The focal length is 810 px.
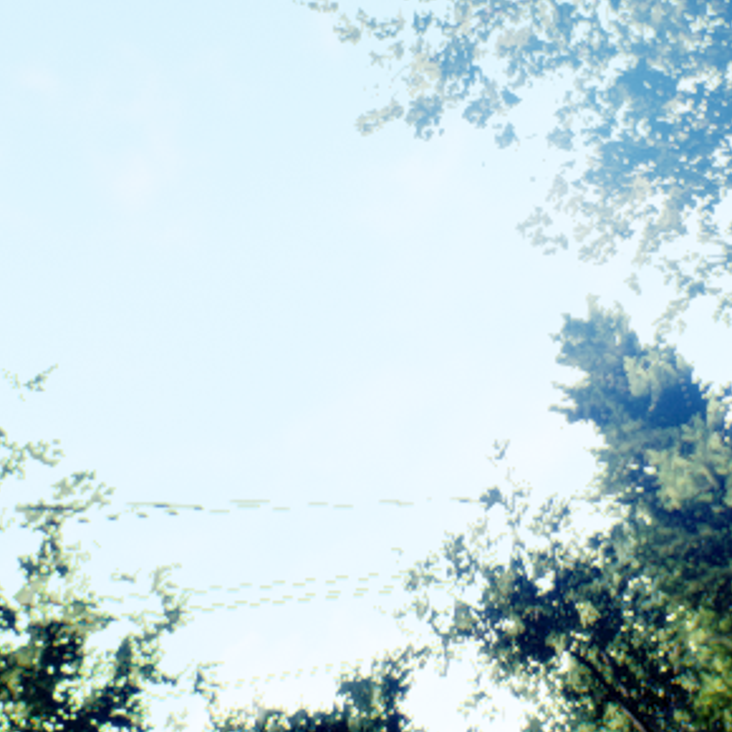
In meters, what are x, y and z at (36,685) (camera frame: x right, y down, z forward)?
(-7.93, 7.58, 23.68)

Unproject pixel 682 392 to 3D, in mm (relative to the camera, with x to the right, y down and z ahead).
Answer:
(9615, 677, 23651)

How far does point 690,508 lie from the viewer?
22.3m

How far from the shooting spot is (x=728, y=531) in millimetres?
21423

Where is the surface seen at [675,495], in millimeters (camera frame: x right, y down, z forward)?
(8525, 3350, 21953)

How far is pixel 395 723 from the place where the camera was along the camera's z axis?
2482 inches

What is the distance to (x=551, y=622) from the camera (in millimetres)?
49129

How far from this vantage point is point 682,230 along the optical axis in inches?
838

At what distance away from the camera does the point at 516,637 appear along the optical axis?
48550mm

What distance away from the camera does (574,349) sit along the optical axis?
2476 centimetres

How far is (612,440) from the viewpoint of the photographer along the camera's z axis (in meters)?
24.0

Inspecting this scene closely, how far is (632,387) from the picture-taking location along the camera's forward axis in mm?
23554
